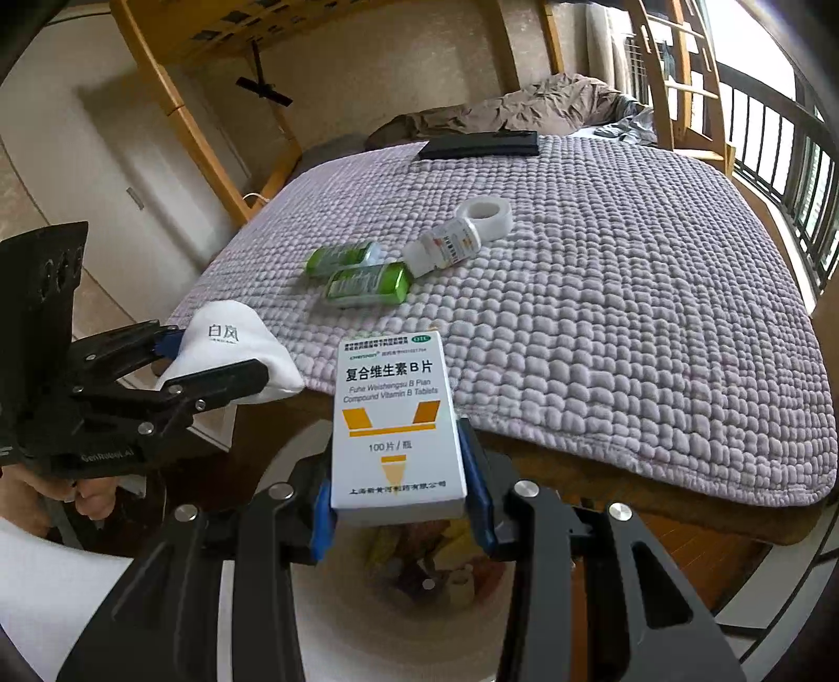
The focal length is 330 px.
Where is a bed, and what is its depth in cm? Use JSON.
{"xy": [629, 315], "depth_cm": 16.2}
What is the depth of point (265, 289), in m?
0.300
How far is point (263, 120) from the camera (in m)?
1.634
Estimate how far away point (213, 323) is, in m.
0.153
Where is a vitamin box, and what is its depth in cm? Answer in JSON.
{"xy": [395, 425], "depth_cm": 9.5}
